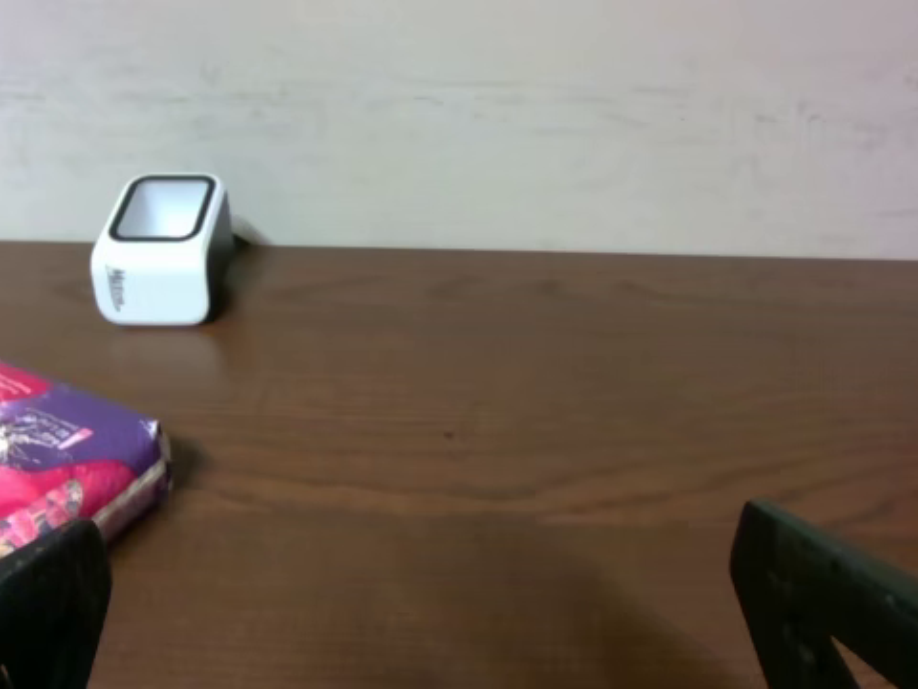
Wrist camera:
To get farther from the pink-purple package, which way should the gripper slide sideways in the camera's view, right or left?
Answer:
Right
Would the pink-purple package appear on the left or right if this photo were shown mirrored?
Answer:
Right
